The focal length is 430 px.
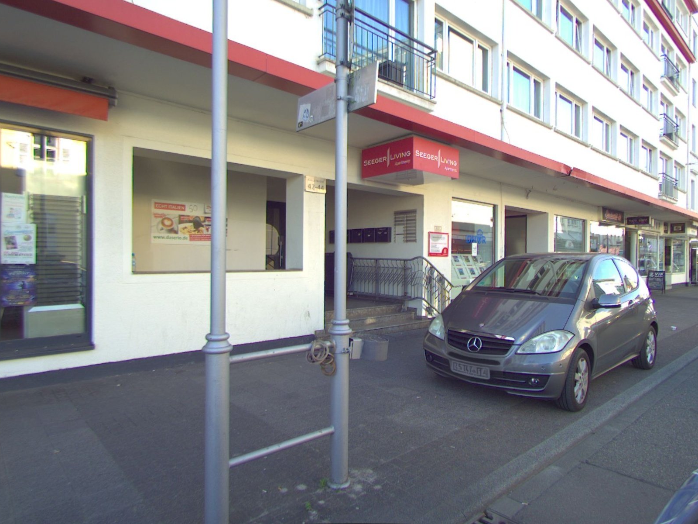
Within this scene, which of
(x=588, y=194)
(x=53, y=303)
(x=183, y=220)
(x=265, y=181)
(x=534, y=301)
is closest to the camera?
(x=534, y=301)

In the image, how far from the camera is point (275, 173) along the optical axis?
23.1ft

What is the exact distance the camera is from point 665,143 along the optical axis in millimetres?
21147

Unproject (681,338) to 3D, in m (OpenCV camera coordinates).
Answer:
(6.34, 1.40, 8.13)

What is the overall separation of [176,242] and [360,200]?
4.50 m

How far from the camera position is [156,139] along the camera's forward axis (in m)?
5.51

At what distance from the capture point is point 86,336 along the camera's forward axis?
16.7 feet

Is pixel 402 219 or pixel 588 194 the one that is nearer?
pixel 402 219

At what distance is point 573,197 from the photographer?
1393 cm

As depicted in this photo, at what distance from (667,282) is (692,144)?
11.0m

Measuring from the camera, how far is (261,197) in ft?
28.3

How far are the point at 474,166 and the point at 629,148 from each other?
1317 centimetres

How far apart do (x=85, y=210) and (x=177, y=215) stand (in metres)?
2.57

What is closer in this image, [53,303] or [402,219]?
[53,303]

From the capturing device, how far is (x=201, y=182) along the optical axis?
796cm

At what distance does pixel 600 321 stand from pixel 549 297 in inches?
22.0

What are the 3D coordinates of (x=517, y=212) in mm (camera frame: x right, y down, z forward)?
(5409, -1531, 13784)

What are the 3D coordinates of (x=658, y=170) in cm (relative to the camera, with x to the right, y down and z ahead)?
(1517, -431, 2080)

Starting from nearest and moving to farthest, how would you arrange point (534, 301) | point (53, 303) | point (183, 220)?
point (534, 301)
point (53, 303)
point (183, 220)

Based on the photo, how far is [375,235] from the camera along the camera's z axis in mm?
9877

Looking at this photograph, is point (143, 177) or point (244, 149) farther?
point (143, 177)

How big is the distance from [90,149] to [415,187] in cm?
570

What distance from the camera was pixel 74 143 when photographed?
583 cm
